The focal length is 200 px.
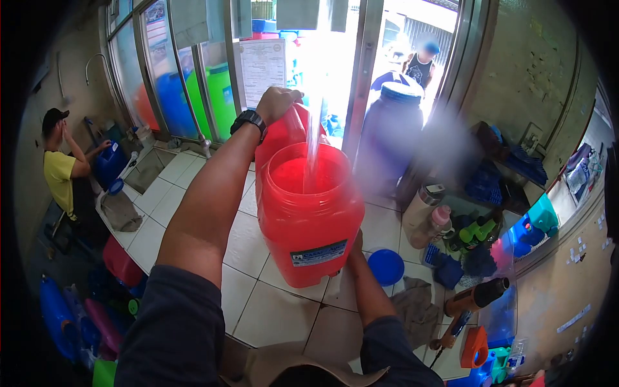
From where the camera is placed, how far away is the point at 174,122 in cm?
86.6

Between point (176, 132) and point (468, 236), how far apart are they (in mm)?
1485

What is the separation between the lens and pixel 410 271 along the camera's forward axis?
1.832ft

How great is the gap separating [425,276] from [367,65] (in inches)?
26.73

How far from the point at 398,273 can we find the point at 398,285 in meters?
0.042

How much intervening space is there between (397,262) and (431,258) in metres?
0.162

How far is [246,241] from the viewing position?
2.010ft

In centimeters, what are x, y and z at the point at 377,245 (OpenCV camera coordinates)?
(19.8, 17.9, 63.2)

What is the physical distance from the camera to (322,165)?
0.270 m

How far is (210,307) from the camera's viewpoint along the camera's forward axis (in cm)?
13.5

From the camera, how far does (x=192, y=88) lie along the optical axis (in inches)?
30.19

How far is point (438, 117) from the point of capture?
18.61 inches

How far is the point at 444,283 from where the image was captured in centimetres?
52.1

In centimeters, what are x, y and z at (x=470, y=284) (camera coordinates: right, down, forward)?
(55.7, 33.8, 50.9)

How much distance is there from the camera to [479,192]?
16.06 inches

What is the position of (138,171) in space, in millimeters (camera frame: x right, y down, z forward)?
(-1185, -140, 886)

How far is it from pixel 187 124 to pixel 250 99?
0.514 meters
